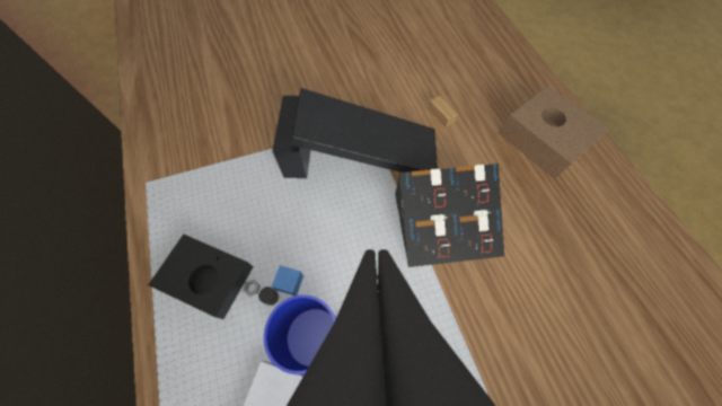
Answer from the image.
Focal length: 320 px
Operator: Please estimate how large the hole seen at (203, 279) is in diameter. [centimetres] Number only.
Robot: 4
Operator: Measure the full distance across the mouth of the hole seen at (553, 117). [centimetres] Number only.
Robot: 4
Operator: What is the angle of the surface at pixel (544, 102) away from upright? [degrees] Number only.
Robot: 89
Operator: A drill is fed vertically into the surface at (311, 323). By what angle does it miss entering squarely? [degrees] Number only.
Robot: 0
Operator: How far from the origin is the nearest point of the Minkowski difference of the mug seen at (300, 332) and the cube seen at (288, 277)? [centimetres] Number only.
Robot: 2
